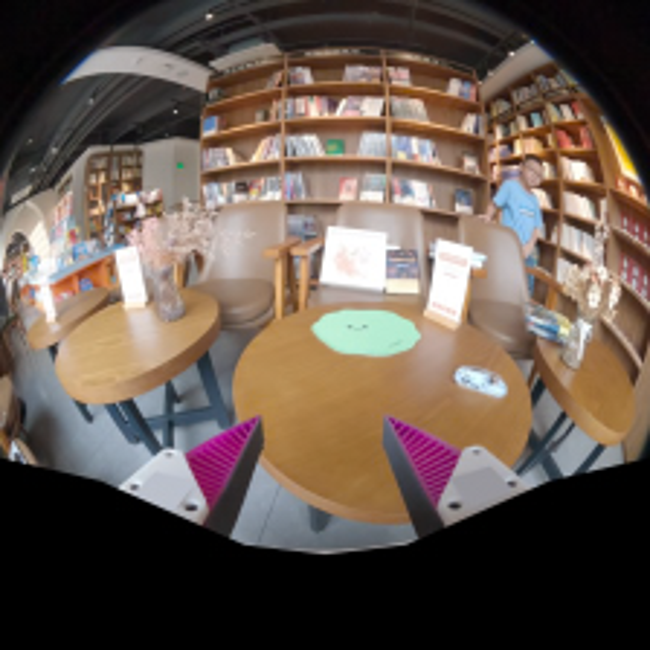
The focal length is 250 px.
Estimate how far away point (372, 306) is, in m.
0.73
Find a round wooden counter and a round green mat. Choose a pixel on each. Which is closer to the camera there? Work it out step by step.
Round wooden counter: at (349, 422), depth: about 35.5 cm
Round green mat: at (367, 332), depth: about 59.2 cm
Depths: 35.5 < 59.2
Closer to the camera: round wooden counter
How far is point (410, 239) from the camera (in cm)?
116.6
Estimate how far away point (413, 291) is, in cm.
110.1
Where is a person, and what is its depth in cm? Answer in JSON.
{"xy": [520, 210], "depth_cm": 119.5}
